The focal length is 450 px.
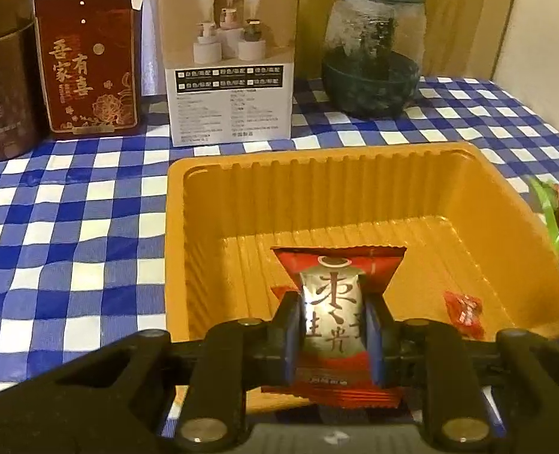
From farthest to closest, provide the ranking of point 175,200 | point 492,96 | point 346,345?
point 492,96 → point 175,200 → point 346,345

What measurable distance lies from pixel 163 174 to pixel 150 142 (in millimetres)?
69

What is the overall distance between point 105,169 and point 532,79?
0.634 m

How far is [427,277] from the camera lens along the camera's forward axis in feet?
1.156

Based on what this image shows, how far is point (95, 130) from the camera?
478 mm

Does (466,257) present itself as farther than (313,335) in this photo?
Yes

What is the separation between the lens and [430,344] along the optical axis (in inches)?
3.67

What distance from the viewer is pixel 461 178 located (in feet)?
1.263

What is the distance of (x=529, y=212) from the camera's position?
12.39 inches

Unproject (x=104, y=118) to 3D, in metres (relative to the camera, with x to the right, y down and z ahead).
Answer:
(-0.201, -0.118, 0.470)

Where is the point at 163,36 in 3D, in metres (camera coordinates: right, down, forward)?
(-0.118, -0.182, 0.400)

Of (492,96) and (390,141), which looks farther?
(492,96)

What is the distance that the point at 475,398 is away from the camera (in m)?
0.067

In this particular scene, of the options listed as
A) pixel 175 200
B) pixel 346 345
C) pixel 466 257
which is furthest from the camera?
pixel 466 257

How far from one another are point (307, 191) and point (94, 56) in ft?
0.885

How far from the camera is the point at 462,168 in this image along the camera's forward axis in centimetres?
38.2

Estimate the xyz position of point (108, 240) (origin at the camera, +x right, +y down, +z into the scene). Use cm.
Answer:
(-14.8, 1.3, 36.7)

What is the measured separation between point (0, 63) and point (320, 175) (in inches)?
13.97

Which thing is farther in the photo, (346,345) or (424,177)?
(424,177)

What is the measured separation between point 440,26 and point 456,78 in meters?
0.103

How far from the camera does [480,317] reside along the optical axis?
320 mm

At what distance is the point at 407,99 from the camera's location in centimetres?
53.7

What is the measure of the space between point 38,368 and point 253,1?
362 mm
